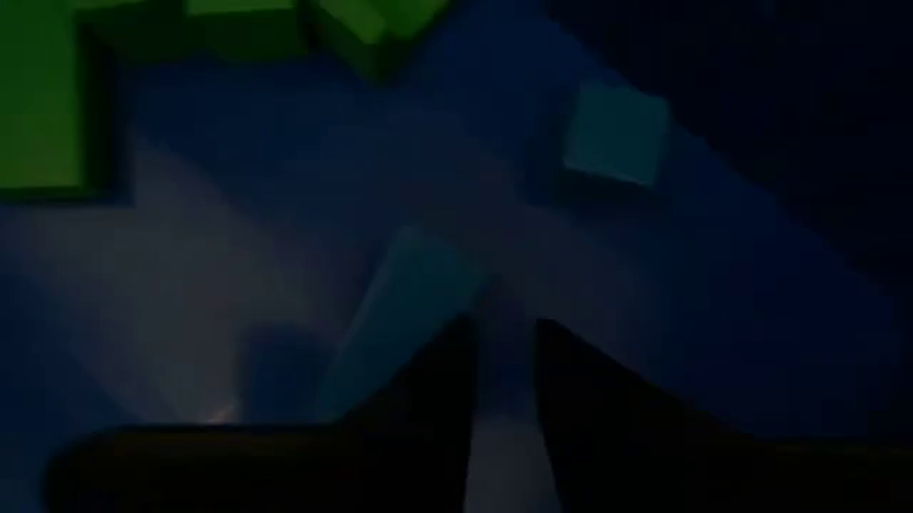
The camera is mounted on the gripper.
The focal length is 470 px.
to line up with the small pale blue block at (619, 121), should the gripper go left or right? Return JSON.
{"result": "right"}
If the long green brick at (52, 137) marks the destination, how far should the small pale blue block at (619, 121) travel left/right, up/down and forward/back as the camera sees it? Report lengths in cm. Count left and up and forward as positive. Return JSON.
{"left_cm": 14.7, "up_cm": -0.3, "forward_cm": 0.4}
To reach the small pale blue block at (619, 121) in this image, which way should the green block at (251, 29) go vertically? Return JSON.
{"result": "down"}
